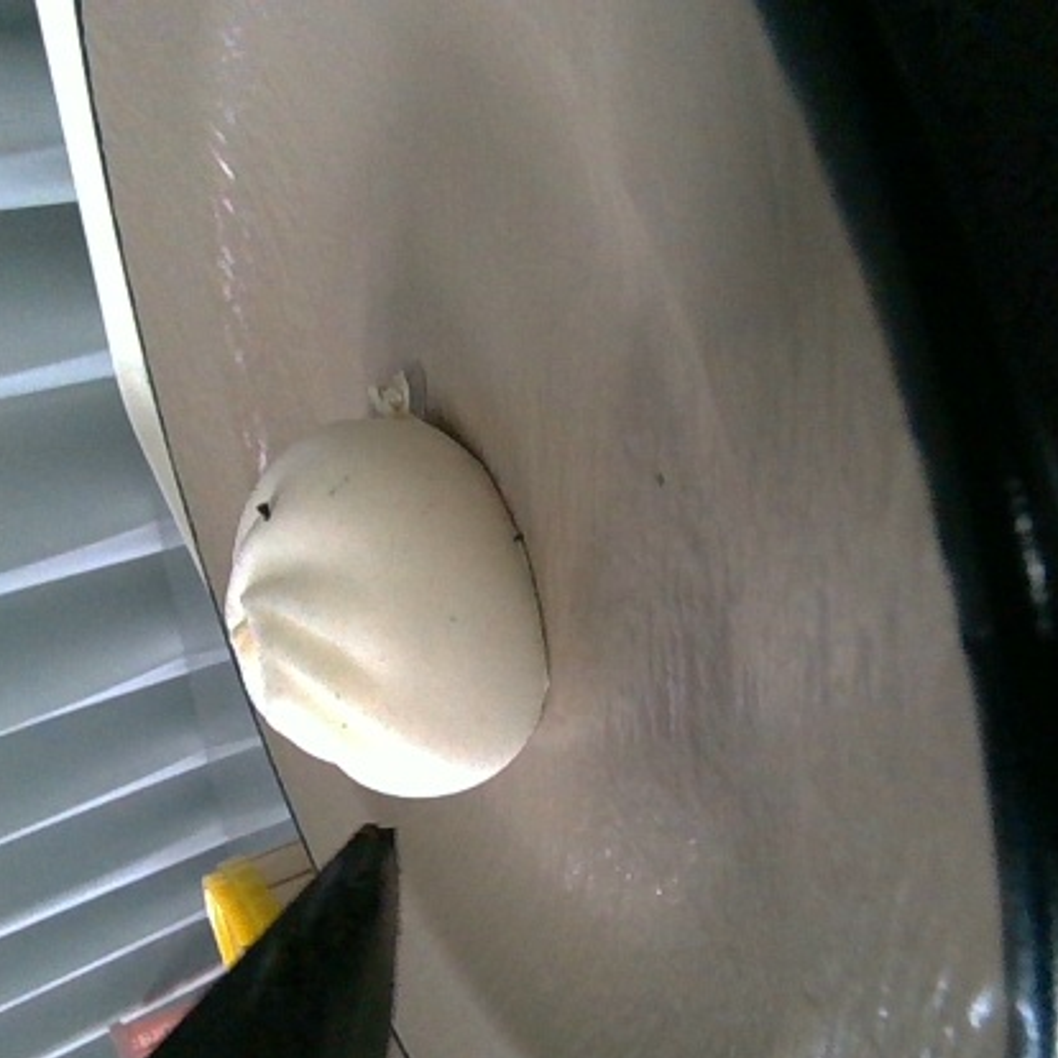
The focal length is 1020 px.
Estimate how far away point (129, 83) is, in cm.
16.7
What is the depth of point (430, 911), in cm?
19.4
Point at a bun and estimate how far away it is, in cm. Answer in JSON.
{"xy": [387, 604], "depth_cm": 13.0}
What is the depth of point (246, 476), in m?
0.216
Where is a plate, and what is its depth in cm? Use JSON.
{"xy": [716, 642], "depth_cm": 10.3}
